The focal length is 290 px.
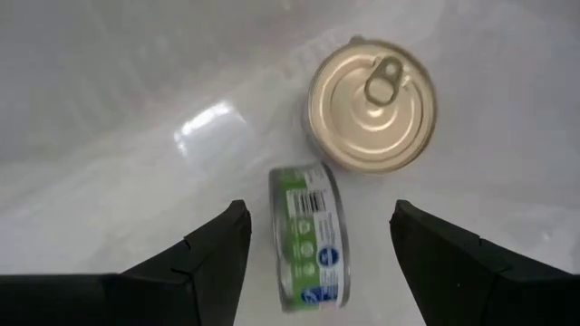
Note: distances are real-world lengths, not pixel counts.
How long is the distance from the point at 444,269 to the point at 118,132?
0.215 metres

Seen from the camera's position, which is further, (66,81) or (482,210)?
(482,210)

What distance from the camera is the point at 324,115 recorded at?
0.188m

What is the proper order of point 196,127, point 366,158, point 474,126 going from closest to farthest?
1. point 366,158
2. point 196,127
3. point 474,126

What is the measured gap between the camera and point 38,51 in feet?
0.654

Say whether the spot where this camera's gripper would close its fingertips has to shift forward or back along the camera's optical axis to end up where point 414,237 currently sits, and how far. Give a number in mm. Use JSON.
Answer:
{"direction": "back", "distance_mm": 23}

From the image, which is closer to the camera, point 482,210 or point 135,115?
point 135,115

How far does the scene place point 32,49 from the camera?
19.9cm

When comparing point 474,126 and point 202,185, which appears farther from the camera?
point 474,126

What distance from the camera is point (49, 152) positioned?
20.0cm

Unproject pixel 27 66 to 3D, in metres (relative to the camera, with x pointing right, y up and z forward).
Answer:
(-0.181, 0.068, 0.198)

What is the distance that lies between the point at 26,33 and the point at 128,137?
0.096m

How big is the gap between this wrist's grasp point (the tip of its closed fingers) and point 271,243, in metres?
0.121

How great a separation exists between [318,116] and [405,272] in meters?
0.117

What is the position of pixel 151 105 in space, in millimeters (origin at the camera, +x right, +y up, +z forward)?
(-101, 43, 210)

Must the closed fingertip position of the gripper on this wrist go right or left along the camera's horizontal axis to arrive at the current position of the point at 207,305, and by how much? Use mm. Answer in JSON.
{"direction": "left", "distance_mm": 30}

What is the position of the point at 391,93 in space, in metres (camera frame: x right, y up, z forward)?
(0.065, 0.047, 0.192)

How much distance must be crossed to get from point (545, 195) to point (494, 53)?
130mm

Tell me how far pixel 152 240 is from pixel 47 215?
72mm

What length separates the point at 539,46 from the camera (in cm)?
25.3

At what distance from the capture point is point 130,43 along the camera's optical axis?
0.682 ft

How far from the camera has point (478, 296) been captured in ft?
0.201

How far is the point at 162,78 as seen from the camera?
0.691ft

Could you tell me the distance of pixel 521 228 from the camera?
249mm

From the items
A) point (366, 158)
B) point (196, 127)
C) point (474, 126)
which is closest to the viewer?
point (366, 158)

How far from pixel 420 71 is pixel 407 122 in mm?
36

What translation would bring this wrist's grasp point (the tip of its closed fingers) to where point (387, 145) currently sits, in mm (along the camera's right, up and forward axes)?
(52, 32, 82)
